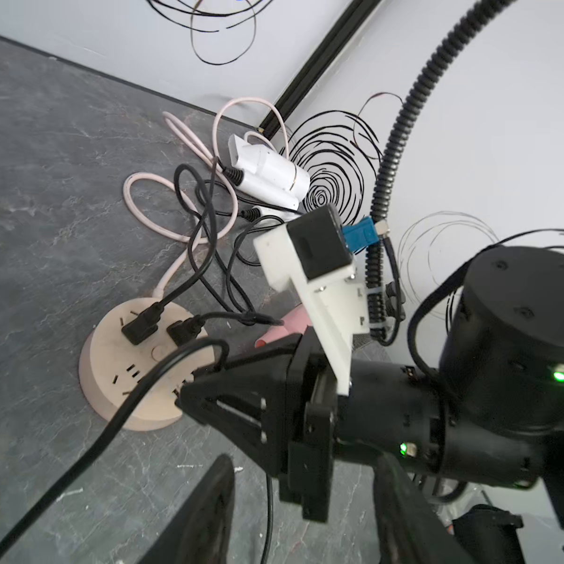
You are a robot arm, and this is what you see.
**Question:** If the gripper moves left in the camera's view, relative to the plug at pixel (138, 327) is it heading away from it or toward it?
**Answer:** toward it

**Question:** To switch this shot from landscape to portrait, suppose you rotate it a quarter turn to the right, clockwise. Would the plug then sit below or above the blue connector?
**Answer:** above

